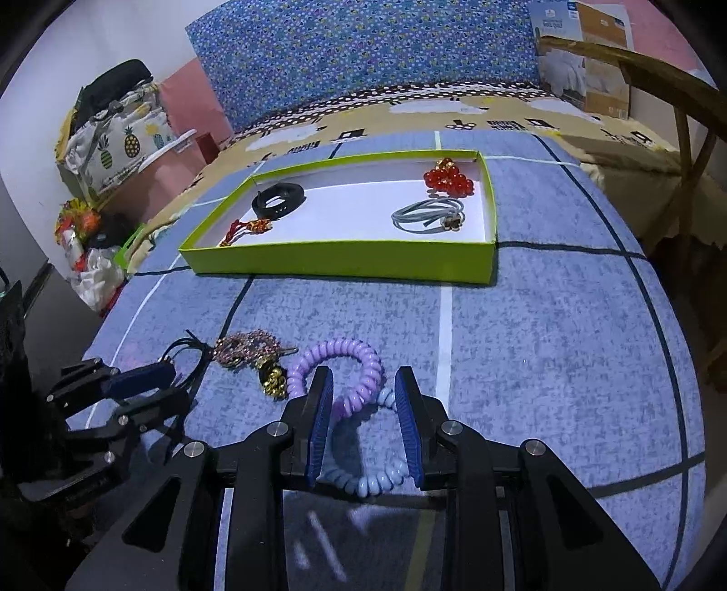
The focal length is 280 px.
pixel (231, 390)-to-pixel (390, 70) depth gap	825 mm
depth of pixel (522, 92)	826 mm
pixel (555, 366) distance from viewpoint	118 mm
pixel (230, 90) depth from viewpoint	1052 mm
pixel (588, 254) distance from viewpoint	155 mm
